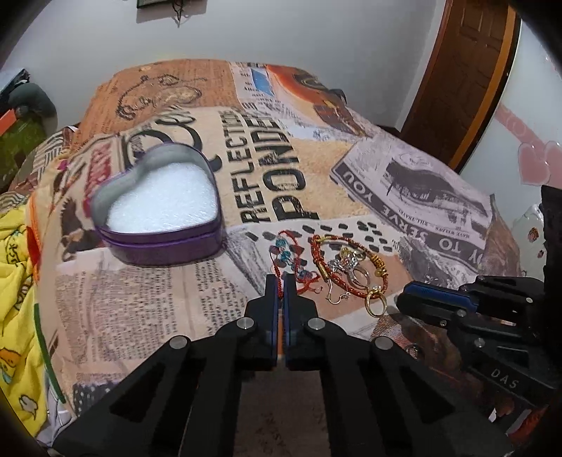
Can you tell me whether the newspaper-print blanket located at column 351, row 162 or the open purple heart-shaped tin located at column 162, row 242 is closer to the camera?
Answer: The open purple heart-shaped tin
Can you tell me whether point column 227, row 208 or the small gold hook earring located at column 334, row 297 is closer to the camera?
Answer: The small gold hook earring located at column 334, row 297
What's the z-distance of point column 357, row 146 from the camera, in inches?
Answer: 10.4 inches
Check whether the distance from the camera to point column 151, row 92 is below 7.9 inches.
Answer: No
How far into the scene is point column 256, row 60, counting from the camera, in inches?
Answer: 42.3 inches
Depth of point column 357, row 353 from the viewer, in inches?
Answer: 2.4 inches
